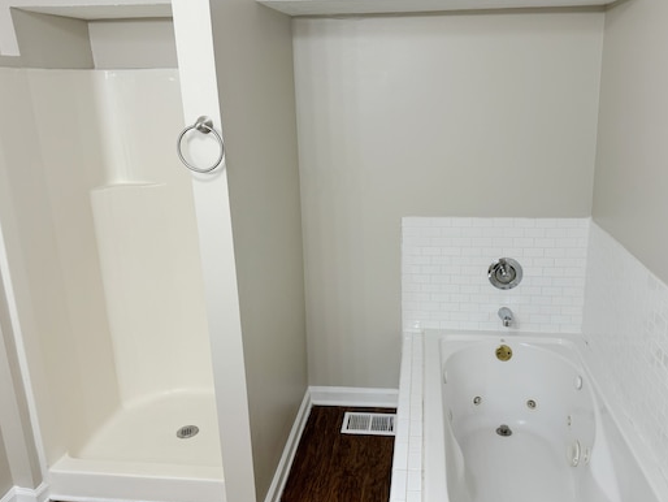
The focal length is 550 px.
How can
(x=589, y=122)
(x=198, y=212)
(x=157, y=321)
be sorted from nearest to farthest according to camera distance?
(x=198, y=212), (x=589, y=122), (x=157, y=321)

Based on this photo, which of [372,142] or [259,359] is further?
[372,142]

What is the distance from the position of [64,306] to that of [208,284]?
0.93 metres

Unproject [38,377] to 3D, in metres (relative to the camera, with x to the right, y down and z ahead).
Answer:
(-1.15, 0.49, 2.23)

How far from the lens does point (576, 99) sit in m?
2.26

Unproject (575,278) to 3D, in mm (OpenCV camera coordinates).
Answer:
(1098, 127, 2465)

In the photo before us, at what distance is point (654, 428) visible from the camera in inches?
64.6

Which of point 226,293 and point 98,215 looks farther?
point 98,215

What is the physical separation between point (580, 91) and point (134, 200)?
6.66 feet

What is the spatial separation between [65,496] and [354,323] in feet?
4.62

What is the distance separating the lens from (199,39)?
1.58m

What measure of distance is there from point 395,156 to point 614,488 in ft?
5.00

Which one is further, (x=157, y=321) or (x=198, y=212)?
(x=157, y=321)

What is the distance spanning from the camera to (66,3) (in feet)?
6.63

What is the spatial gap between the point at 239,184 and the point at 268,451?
105cm

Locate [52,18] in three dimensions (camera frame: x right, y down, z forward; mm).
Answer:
(-1123, -929, 2254)

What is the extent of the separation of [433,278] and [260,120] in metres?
1.13

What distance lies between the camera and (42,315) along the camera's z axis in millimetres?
2234

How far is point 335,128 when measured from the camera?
8.13 ft

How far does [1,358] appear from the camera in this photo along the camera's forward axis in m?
2.13

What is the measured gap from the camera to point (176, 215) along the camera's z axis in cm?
265

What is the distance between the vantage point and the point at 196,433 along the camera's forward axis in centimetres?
261

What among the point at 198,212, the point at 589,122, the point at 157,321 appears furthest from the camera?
the point at 157,321
